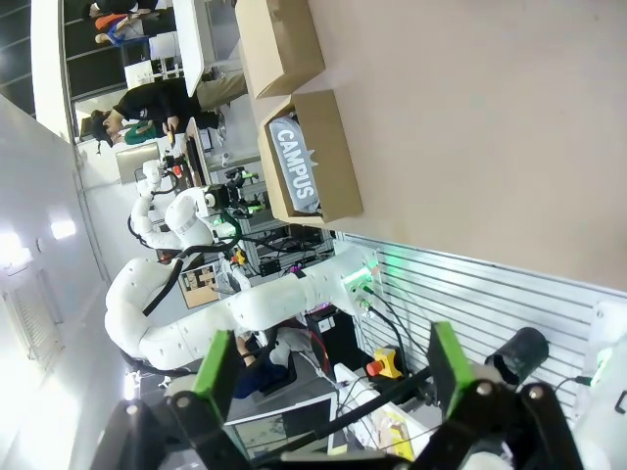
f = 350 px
Would the surface at [81, 54] be farther from the viewpoint than the surface at [246, 241]? Reply YES or NO. YES
Is the camera more than 90 cm away from the surface at [303, 19]? Reply YES or NO. NO
I'm wondering how far the surface at [246, 241] is from the surface at [54, 202]. Answer in cm. 310
What's the camera depth reading for the surface at [497, 50] (cm)? 31
Please identify which of the surface at [103, 254] and the surface at [295, 263] is nearest the camera. surface at [295, 263]
Estimate depth: the surface at [54, 202]. Answer in cm. 358
Please estimate how far the surface at [103, 254] lies from the surface at [295, 263]. Answer in cm. 436
